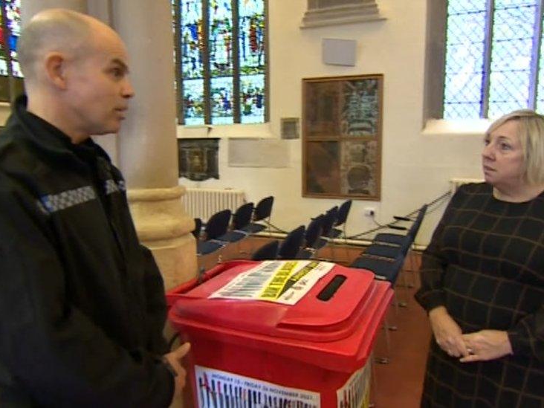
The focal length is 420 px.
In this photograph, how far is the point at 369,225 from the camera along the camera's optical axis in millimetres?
5935

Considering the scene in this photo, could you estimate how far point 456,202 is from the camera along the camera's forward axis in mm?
1500

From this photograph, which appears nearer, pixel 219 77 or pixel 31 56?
pixel 31 56

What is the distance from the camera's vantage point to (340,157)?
5974mm

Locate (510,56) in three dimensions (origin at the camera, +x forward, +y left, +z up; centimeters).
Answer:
(560, -320, 198)

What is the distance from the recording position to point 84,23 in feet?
2.82

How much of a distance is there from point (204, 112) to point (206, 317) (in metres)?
6.53

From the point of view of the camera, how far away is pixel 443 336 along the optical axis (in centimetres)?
137

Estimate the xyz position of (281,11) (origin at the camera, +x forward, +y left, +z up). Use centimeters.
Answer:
(606, -13, 277)

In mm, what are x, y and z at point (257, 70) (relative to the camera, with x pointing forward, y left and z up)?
(6854, 235, 2174)

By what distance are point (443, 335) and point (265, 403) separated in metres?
0.63

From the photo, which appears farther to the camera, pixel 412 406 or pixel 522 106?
pixel 522 106

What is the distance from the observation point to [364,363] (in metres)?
1.06

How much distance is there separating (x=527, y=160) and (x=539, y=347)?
0.55 meters

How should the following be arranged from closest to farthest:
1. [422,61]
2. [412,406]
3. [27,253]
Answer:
[27,253] → [412,406] → [422,61]

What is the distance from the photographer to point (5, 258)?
0.70m

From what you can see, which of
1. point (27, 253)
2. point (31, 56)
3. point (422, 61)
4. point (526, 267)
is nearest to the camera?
point (27, 253)

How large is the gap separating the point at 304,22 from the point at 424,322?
4.34m

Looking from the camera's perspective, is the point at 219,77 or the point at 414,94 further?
the point at 219,77

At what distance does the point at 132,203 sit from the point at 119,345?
0.82 m

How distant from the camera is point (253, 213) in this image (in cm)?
574

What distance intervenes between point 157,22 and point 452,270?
1391 mm

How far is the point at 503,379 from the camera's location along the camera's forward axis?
1.30 metres
